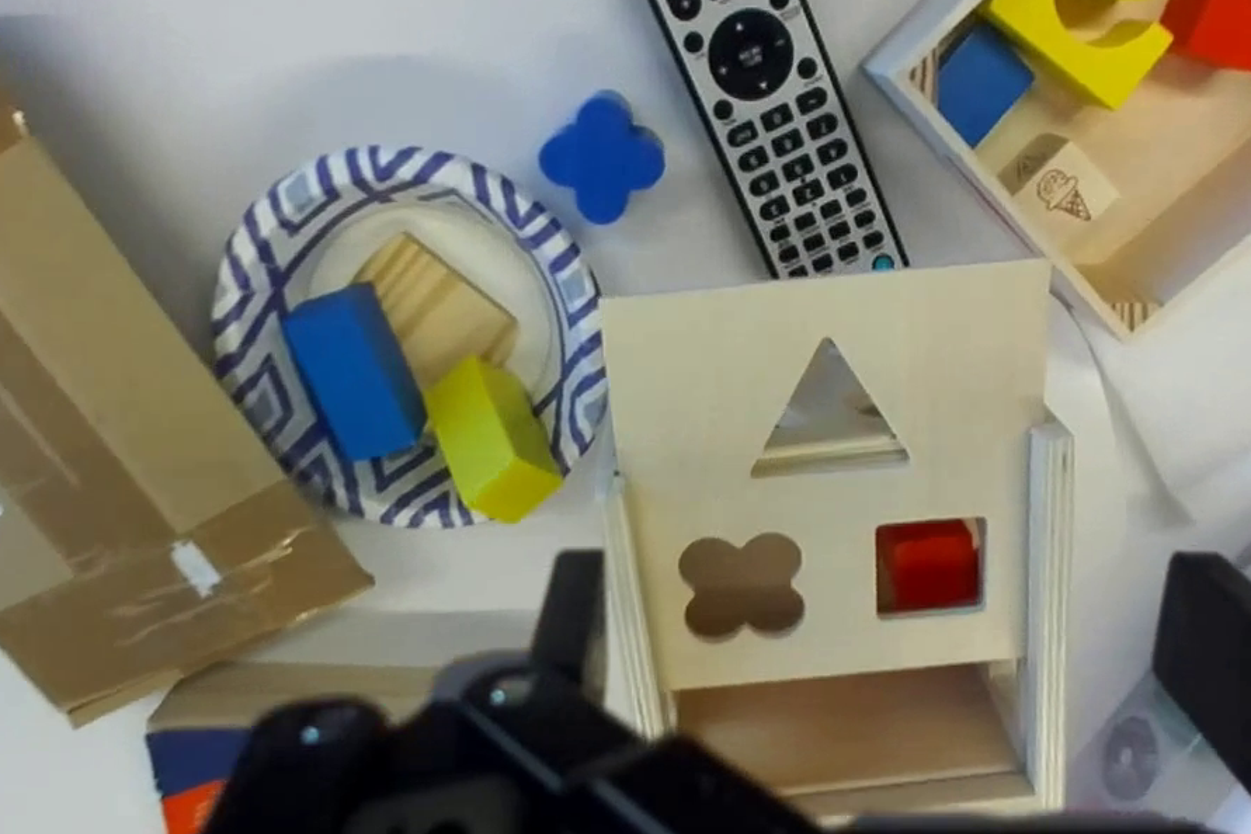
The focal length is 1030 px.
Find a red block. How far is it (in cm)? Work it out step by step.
Location: (934, 565)
Edges: (882, 569), (977, 561)
Size in the image = √((977 − 882)² + (569 − 561)²) = 95 px
Physical size ≈ 3.0 cm
Depth = focal length × physical size / size in the image = 1030 × 3.0 / 95 = 32.5 cm
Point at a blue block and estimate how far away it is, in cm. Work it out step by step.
Location: (604, 159)
Edges: (569, 122), (635, 191)
Size in the image = √((635 − 569)² + (191 − 122)²) = 95 px
Physical size ≈ 3.2 cm
Depth = focal length × physical size / size in the image = 1030 × 3.2 / 95 = 34.7 cm
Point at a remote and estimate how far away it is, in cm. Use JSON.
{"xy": [782, 117], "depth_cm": 36.6}
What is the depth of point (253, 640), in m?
0.410
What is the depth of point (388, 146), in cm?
35.5
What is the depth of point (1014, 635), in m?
0.324
